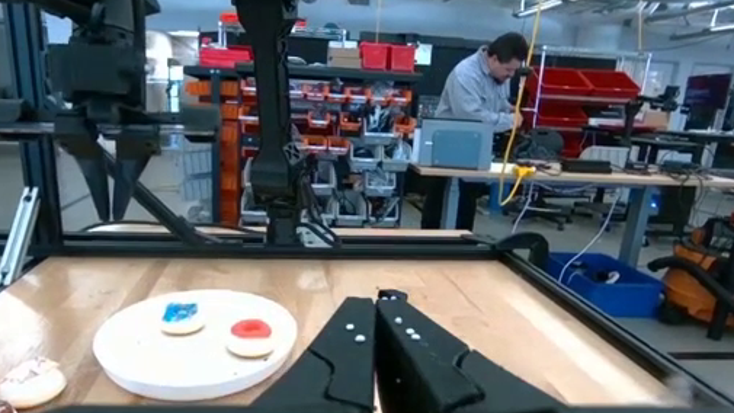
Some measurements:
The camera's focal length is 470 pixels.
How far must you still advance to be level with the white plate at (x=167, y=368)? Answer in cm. 25.5 centimeters.
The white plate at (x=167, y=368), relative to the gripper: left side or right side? Left!
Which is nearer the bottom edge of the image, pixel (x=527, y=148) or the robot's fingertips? The robot's fingertips are closer to the bottom edge than pixel (x=527, y=148).
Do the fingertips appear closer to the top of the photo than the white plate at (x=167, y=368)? Yes.
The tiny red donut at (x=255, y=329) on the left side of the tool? Yes.
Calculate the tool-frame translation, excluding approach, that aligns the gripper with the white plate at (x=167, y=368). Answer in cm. Move the gripper 15.4 centimeters to the left and 21.1 centimeters down.
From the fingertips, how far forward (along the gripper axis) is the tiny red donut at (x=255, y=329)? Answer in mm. 308 millimeters more.
